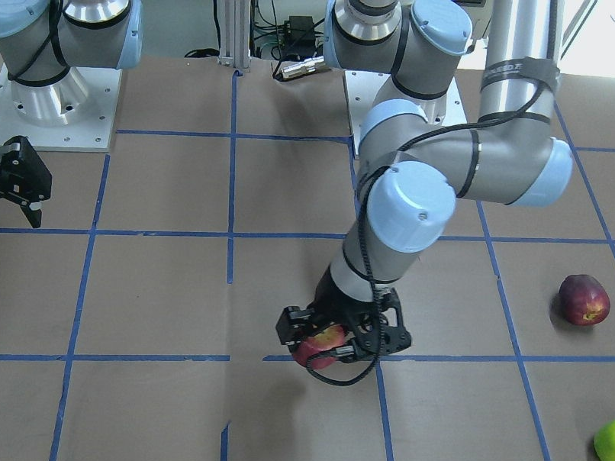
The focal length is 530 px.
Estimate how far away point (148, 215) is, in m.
0.985
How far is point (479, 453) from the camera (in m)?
0.797
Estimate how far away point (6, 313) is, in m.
0.871
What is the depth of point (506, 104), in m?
0.557
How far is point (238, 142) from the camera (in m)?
1.085
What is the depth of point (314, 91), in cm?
116.0
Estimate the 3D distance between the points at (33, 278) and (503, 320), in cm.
80.5
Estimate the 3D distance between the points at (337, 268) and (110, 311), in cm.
45.9
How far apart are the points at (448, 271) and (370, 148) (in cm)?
46.7
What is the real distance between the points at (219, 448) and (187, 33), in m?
2.005
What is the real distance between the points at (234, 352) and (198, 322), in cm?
7.9
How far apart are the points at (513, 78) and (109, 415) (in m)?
0.692
